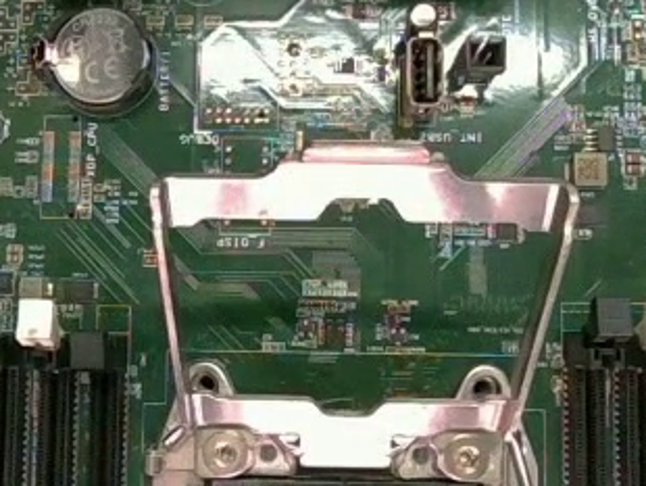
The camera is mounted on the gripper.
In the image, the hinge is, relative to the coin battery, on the right.
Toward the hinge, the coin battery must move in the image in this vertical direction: down.
